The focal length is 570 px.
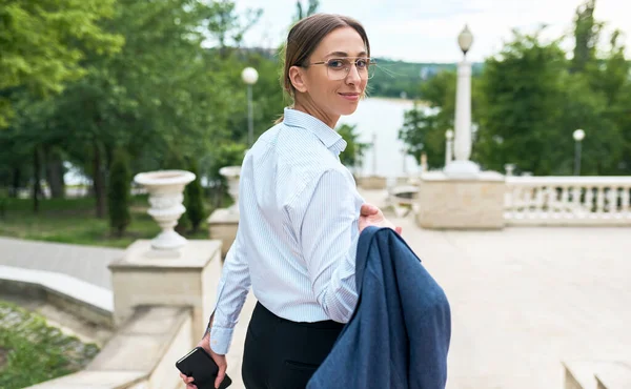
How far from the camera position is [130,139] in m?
21.0

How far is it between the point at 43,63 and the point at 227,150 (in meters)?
8.56

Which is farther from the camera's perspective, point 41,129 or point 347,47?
point 41,129

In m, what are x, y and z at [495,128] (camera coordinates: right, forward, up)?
(10.01, 31.39, 3.65)

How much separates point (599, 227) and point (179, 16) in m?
16.1

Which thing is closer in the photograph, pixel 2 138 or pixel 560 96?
pixel 2 138

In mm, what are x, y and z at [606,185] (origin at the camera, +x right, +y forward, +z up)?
(5151, 10016, 158)

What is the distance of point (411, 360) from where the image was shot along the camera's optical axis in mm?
1106

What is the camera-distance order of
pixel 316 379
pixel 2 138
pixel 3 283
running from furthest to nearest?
pixel 2 138 → pixel 3 283 → pixel 316 379

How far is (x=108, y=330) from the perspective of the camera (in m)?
5.34

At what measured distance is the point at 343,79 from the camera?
1321 mm

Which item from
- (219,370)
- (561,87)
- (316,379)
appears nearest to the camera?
(316,379)

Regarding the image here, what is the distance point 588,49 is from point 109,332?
43165mm

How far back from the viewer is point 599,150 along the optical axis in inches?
1286

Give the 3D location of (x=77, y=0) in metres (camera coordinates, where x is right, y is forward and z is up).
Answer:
(-3.98, 9.45, 3.24)

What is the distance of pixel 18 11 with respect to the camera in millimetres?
7629

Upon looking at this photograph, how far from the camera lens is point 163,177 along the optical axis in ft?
15.0

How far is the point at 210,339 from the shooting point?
5.52 feet

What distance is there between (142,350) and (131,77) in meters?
17.5

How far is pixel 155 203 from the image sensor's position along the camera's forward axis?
4.42 meters

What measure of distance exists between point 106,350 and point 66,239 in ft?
43.8

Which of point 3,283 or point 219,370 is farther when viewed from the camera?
point 3,283

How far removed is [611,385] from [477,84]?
114 ft
